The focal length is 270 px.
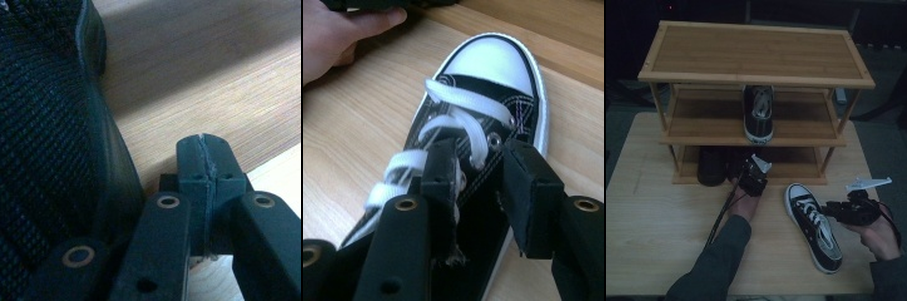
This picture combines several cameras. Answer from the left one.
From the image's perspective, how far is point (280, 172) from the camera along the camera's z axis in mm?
108

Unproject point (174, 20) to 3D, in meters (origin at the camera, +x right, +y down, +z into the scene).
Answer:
(0.017, -0.088, 0.183)

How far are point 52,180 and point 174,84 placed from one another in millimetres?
93

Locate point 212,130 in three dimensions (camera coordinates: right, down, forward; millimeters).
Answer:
(30, -9, 129)

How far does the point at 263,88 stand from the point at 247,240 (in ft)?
0.329

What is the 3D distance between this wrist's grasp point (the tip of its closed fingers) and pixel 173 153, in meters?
0.017

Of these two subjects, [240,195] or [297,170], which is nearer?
[240,195]

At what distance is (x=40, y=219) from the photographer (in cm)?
7.4

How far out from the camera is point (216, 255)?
0.081 meters

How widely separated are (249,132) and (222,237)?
6.4 centimetres

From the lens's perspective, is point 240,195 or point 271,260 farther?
point 240,195

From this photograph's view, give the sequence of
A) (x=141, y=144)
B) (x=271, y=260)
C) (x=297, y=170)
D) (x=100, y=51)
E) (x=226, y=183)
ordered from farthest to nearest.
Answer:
(x=100, y=51), (x=141, y=144), (x=297, y=170), (x=226, y=183), (x=271, y=260)

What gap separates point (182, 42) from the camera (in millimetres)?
170

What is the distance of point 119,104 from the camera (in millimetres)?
147

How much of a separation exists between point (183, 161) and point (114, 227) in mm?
28

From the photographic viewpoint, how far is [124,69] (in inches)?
6.38

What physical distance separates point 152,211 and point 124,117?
0.269ft

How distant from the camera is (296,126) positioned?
0.405ft

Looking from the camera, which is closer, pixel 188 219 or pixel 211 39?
pixel 188 219

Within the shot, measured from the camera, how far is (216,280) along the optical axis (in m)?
0.096

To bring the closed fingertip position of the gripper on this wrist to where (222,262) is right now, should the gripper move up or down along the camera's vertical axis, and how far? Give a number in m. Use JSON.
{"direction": "down", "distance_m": 0.033}

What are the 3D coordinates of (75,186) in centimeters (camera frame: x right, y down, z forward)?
(-2.2, 1.1, 8.4)

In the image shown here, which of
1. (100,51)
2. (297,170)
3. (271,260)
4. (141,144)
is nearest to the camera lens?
(271,260)

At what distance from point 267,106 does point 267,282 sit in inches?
3.89

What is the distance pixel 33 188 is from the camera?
0.073 m

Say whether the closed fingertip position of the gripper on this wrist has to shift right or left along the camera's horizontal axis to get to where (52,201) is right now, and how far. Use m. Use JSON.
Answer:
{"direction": "left", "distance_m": 0.046}

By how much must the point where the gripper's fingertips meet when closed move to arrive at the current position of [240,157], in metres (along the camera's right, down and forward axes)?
(0.020, -0.005, 0.006)
